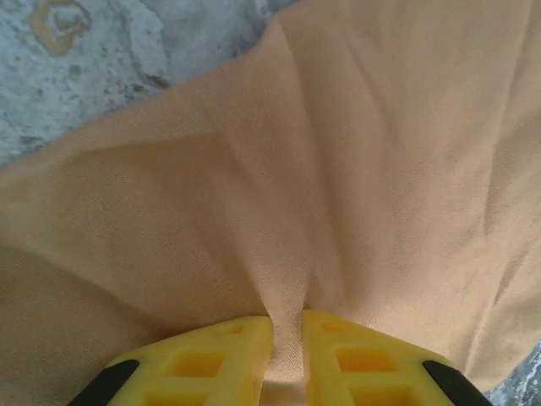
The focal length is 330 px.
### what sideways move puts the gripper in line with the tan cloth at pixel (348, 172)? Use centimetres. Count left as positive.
-1.6

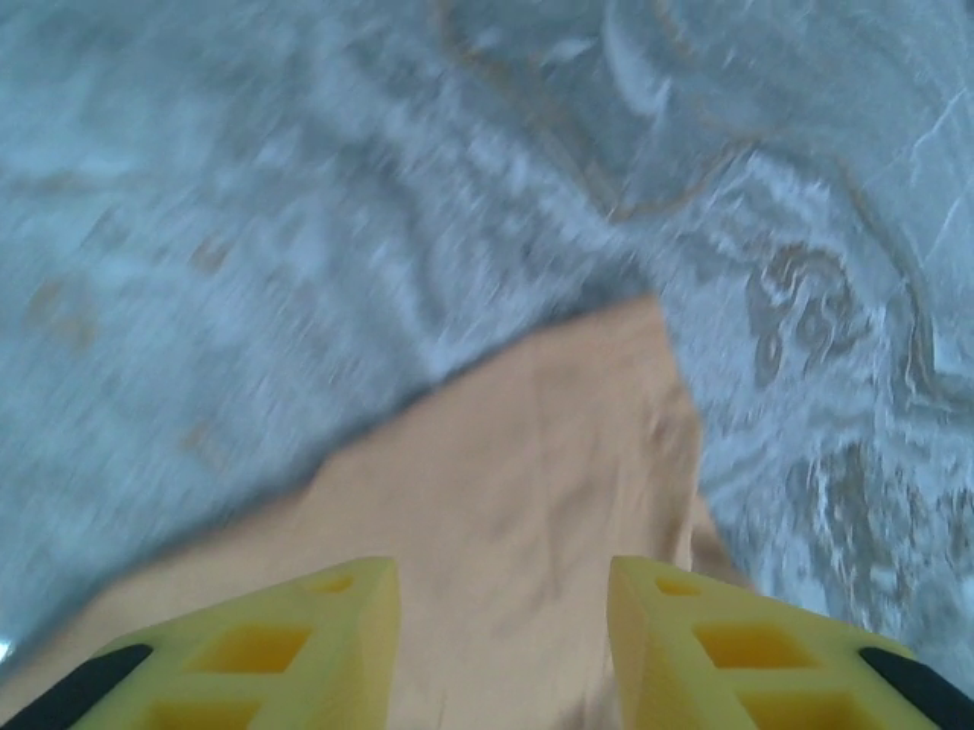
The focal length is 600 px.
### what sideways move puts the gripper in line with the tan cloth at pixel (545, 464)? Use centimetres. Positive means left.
-1.3

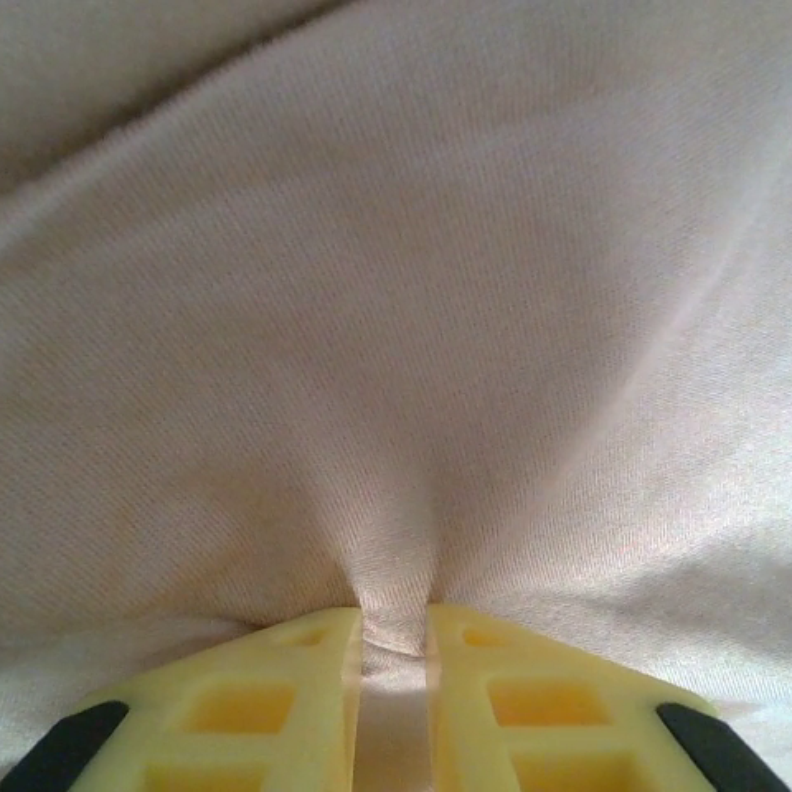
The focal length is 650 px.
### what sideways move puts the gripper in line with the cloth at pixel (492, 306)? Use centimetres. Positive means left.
-1.0

